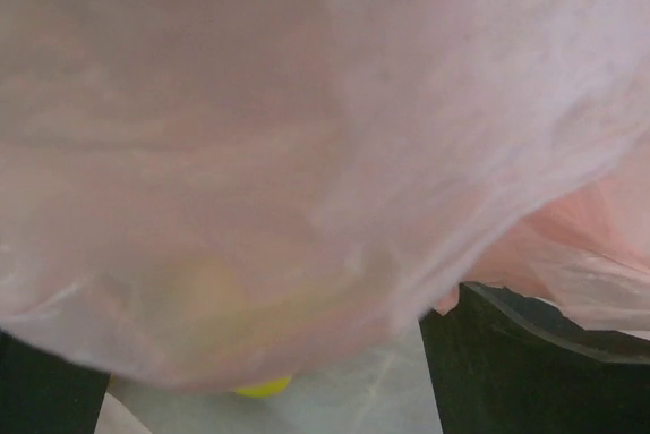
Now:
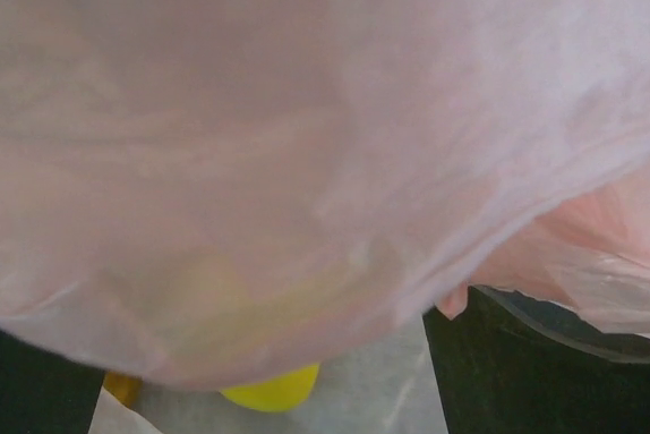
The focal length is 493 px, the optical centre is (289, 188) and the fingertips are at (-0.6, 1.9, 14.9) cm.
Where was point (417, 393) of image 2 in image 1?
[394, 387]
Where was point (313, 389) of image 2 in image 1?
[292, 378]
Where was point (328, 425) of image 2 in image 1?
[310, 416]
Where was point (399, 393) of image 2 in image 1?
[377, 387]
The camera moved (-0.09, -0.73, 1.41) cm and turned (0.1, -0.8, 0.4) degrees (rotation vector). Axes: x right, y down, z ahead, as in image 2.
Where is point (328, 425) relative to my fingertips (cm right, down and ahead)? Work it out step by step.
In image 1: (310, 416)
Lens distortion: small
With the camera's turn undone = (310, 416) rotated by (-0.1, 0.8, -0.4) degrees = (319, 417)
Shift in x = 319 − 328 = -9 px, too small to triangulate
Depth by eye ≈ 19.3 cm
Right of the camera = (x − centre x) × depth ÷ focal length = (328 − 289) × 19.3 ÷ 493 = 1.5 cm
Down from the camera = (y − centre y) × depth ÷ focal length = (425 − 188) × 19.3 ÷ 493 = 9.3 cm
From the fingertips = (right, down, depth) − fingertips = (1.5, 9.3, 19.3) − (-0.6, 1.9, 14.9) = (2.1, 7.4, 4.4) cm
Is that point where the fingertips would close? no
